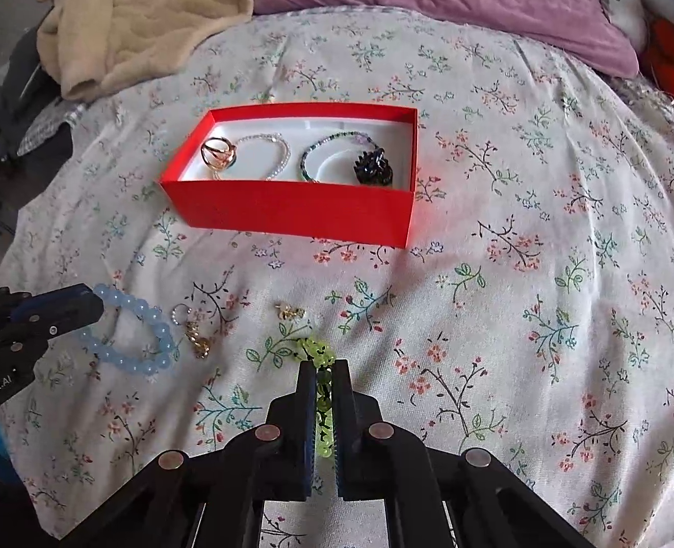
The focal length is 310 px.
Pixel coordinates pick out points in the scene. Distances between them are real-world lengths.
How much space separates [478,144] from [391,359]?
21.2cm

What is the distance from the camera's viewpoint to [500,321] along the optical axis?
0.175 m

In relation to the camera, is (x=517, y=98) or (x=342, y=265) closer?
(x=342, y=265)

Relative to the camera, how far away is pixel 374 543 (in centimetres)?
11.9

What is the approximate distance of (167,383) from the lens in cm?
18.2

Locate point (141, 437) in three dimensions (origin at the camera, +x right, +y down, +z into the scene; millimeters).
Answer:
(-132, 109, 161)

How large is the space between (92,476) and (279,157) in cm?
28.7

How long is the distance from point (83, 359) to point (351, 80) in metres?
0.392

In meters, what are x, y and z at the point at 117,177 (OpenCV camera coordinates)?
(-0.266, -0.122, 0.301)

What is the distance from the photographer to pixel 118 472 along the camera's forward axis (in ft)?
0.473

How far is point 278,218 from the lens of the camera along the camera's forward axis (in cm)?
21.7

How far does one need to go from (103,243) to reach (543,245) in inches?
15.36

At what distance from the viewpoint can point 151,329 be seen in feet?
0.666

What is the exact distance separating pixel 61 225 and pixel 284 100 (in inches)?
13.10

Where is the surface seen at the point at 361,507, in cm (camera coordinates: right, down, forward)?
(1.4, 12.3, 13.2)

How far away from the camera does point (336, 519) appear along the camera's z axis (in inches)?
5.11

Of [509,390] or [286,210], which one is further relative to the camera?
[286,210]

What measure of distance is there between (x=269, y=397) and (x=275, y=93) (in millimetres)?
329

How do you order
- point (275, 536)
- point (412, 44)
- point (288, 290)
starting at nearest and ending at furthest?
1. point (275, 536)
2. point (288, 290)
3. point (412, 44)

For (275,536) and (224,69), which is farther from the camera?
(224,69)

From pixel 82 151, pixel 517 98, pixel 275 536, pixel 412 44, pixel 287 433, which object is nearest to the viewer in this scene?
pixel 287 433

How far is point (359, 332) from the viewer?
0.186 meters

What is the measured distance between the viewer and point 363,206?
0.189 metres
